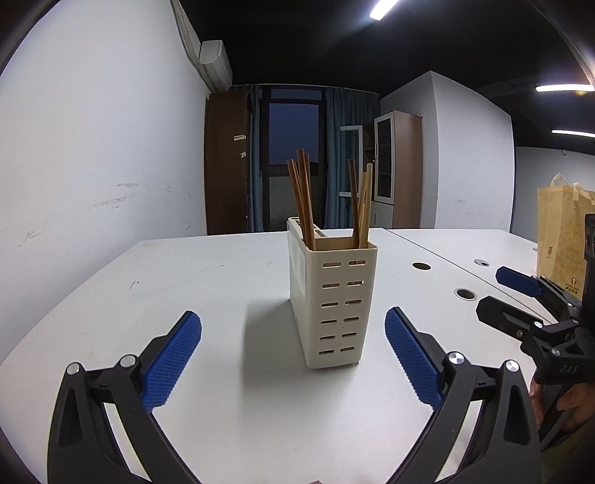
**Question:** Distance of the spot at (266, 171) from the lens?
**Answer:** 3.35 m

**Question:** Distance of the spot at (454, 114) from the lens?
**Answer:** 1.78 m

**Question:** Distance of the spot at (155, 289) from the lens?
**Answer:** 0.49 m

**Question:** Distance of the spot at (222, 308) from the lens?
**Answer:** 0.43 m

**Question:** Distance of the spot at (212, 123) from the lens?
**Answer:** 2.05 m

